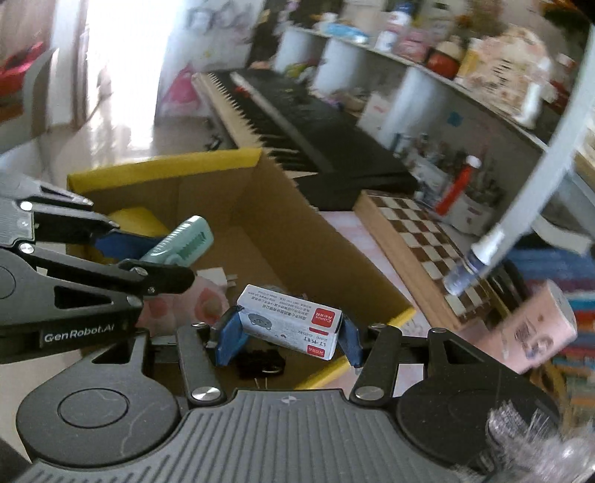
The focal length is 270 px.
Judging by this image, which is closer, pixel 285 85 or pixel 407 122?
pixel 407 122

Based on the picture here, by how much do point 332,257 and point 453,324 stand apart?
21.3cm

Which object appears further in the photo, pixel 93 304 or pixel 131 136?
pixel 131 136

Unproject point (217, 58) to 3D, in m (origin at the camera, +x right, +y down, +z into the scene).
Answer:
(-0.574, -1.562, 1.873)

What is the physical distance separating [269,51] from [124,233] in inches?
80.22

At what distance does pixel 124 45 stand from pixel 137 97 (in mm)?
554

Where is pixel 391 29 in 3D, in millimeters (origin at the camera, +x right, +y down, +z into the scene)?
(290, -607, 558)

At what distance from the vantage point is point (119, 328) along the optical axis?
0.092 metres

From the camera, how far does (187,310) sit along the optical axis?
0.200 metres

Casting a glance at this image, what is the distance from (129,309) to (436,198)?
2.247ft

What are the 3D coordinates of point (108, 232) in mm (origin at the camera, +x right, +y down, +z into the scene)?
(-104, -8, 138)

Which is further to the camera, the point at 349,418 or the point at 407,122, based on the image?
the point at 407,122

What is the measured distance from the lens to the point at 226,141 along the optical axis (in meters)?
0.585

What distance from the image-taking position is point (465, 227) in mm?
558

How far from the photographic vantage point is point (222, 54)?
185.8 cm

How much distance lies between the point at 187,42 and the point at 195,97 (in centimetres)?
51.1

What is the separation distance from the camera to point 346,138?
621mm

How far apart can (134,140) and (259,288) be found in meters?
2.270

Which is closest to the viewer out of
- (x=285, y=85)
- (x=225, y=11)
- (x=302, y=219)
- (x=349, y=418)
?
(x=349, y=418)

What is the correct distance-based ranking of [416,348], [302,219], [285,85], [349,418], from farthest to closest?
[285,85] > [302,219] > [416,348] > [349,418]

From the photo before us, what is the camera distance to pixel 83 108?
1771mm

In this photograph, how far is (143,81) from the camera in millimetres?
1840

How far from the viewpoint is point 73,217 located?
119 mm
